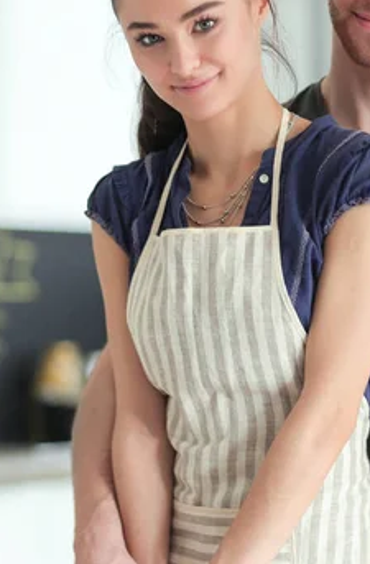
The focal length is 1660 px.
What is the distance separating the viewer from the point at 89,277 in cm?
467

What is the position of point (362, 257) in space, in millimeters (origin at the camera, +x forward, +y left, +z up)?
(1571, -167, 23)

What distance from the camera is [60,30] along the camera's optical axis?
4.23 m

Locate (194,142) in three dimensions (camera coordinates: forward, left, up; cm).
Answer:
(171, -1, 14)

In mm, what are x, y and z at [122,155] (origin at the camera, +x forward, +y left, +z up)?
(4396, 165, 335)

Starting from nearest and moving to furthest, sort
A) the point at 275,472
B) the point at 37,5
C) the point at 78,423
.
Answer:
the point at 275,472 → the point at 78,423 → the point at 37,5

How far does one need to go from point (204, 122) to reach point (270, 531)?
42 cm

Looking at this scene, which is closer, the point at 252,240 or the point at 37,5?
the point at 252,240

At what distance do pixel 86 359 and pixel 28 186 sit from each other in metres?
0.60

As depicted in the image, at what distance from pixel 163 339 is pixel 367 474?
0.25 metres

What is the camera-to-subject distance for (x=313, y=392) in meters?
1.56

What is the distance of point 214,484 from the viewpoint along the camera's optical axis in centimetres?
167

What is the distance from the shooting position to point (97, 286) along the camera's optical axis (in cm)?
467

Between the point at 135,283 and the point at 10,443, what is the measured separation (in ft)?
9.18

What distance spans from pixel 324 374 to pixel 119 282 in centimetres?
30

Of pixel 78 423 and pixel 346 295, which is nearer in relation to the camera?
pixel 346 295

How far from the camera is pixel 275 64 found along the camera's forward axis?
176 centimetres

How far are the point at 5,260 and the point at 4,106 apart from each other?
552 mm

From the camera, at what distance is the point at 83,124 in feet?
14.1

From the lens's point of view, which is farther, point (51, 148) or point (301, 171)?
point (51, 148)

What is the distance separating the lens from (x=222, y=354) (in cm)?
162

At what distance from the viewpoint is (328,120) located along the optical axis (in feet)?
5.50

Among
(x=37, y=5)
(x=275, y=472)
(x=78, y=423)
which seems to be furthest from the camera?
(x=37, y=5)
